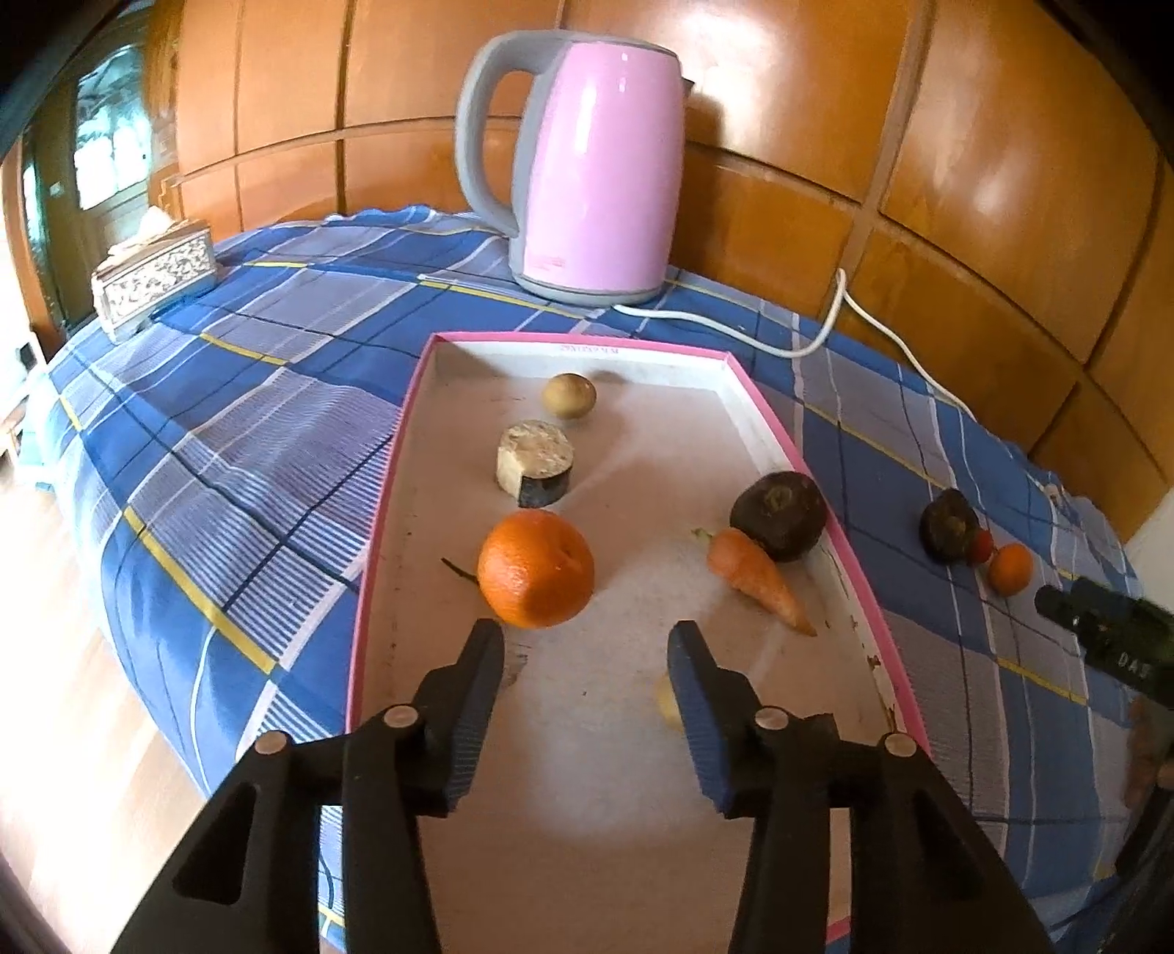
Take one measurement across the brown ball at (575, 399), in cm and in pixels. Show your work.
Real span ≈ 2.8 cm
Opposite edges: (544, 384), (593, 408)
Apparent span = √((593 − 544)² + (408 − 384)²) = 55 px
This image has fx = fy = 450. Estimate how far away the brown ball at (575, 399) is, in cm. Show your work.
Distance from the camera = focal length × real span ÷ apparent span = 450 × 2.8 ÷ 55 = 22.9 cm
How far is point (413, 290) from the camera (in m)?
0.348
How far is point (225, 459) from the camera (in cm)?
19.2
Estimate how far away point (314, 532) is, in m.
0.173
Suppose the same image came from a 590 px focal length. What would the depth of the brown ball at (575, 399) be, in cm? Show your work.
Distance from the camera = focal length × real span ÷ apparent span = 590 × 2.8 ÷ 55 = 30.0 cm
